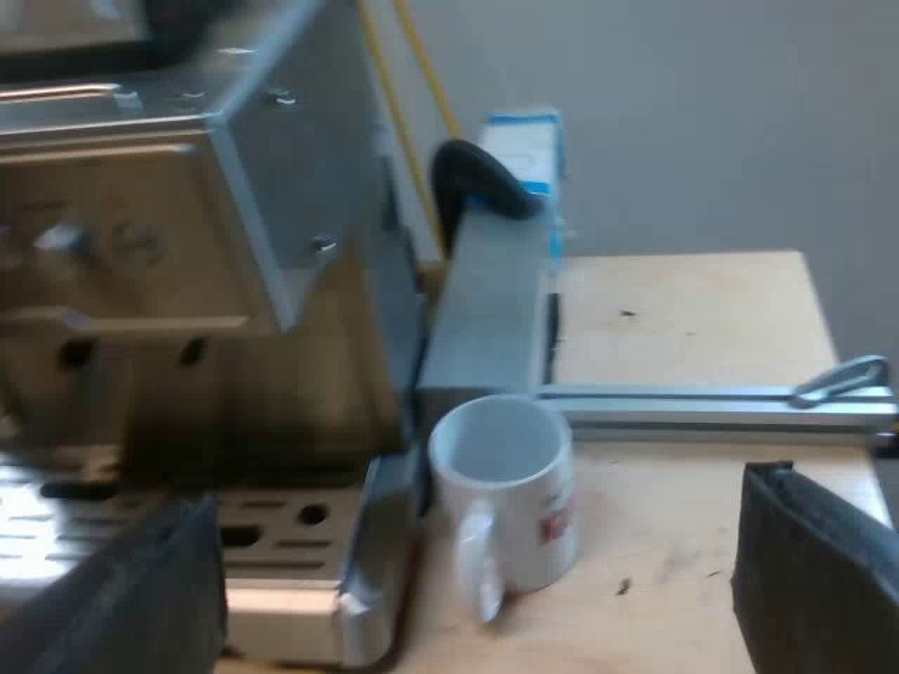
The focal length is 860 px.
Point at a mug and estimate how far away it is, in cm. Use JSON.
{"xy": [503, 485], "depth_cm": 45.5}
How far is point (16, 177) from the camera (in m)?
0.34
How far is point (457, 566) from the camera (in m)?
0.45
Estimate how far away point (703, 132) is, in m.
1.01
